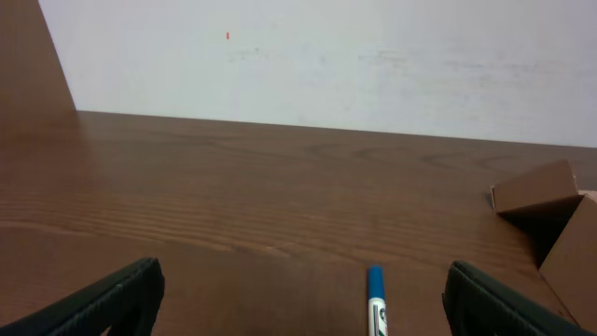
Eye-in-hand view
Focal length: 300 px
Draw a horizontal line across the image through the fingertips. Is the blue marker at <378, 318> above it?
No.
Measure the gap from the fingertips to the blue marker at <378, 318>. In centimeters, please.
19.0 cm.
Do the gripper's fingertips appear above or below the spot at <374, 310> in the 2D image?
Above.
